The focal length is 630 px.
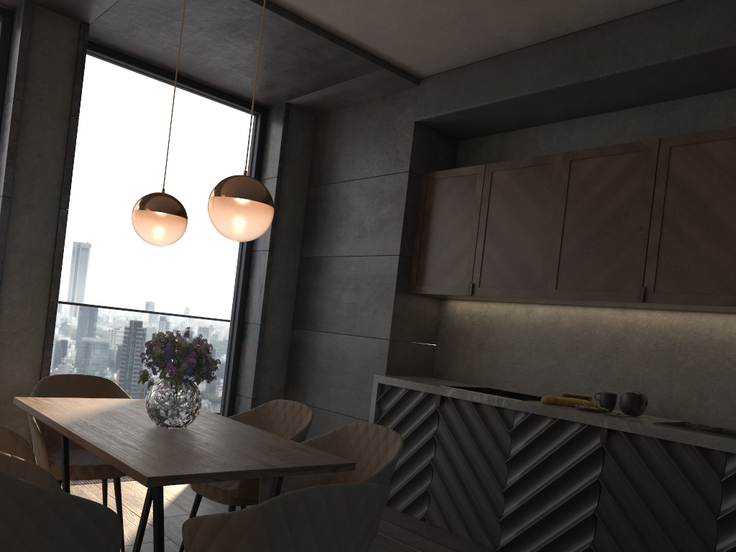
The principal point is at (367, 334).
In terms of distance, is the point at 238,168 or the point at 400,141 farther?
the point at 238,168

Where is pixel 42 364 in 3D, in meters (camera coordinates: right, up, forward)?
(-2.08, -0.20, 4.06)

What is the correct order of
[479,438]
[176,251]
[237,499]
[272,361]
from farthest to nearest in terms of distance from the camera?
[272,361] → [176,251] → [479,438] → [237,499]

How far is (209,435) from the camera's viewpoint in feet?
8.06

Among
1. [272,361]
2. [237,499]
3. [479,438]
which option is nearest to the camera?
[237,499]

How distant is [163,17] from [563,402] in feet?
10.8

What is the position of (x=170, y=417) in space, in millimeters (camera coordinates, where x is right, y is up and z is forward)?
(-768, -326, 2470)

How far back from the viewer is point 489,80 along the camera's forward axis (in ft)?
13.1

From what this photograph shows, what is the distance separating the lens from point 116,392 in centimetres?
349

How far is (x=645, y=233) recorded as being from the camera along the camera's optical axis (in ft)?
10.9

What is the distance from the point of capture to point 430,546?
382cm

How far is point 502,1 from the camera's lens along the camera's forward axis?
3355mm

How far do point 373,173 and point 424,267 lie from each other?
2.81 feet

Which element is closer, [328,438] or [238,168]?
[328,438]

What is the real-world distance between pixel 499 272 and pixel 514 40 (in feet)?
4.51

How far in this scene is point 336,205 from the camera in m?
5.05

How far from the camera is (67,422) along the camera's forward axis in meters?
2.39

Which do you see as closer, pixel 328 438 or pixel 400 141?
pixel 328 438

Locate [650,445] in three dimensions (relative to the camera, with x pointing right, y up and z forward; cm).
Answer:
(134, -53, 300)

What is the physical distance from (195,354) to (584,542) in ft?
7.02

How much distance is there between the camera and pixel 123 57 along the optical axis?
449 cm

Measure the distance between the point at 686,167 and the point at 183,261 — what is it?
11.6 feet

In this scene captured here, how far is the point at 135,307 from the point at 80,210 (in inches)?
30.8
